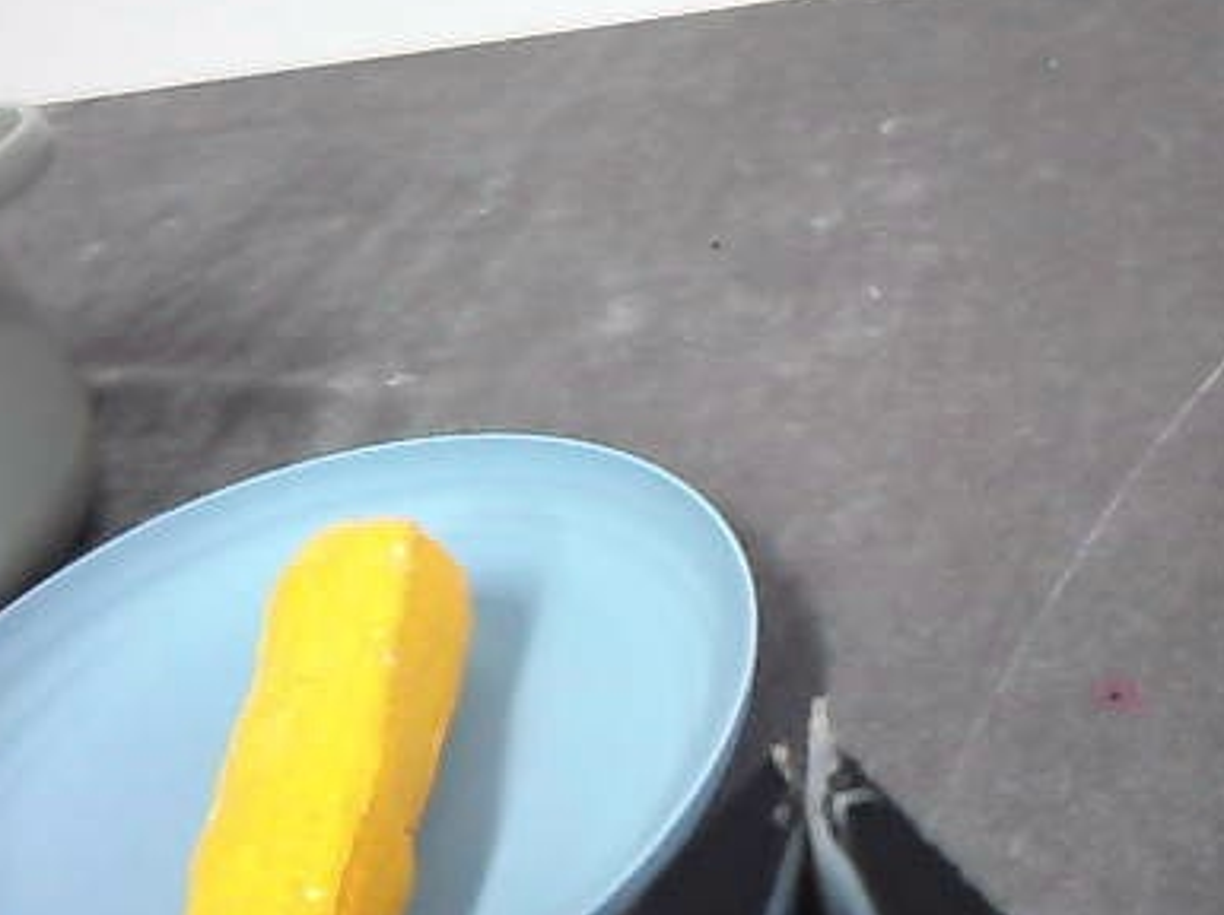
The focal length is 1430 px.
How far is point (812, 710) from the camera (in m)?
0.29
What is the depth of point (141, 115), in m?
0.75
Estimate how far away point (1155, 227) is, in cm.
45.3
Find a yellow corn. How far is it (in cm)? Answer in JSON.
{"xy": [309, 862], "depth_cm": 24.8}
